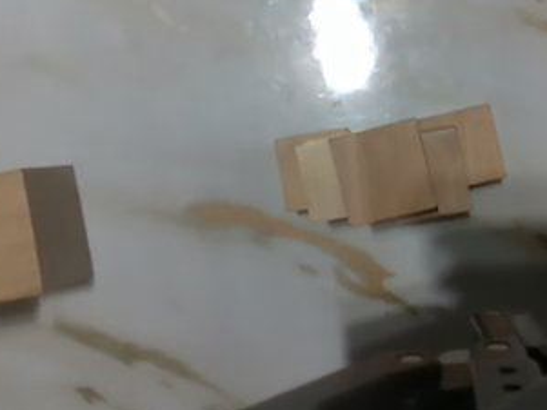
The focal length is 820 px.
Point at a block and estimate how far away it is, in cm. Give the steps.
Position in the image: (26, 213)
Edges: (18, 171), (39, 295)
Size in pixels = sqrt((39 - 18)^2 + (295 - 171)^2) = 126 px
Actual size: about 4.7 cm
Distance from the camera = focal length * actual size / size in pixels = 820 * 4.7 / 126 = 30.6 cm
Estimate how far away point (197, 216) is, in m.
0.356
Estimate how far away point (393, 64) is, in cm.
35.2
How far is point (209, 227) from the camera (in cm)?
35.6
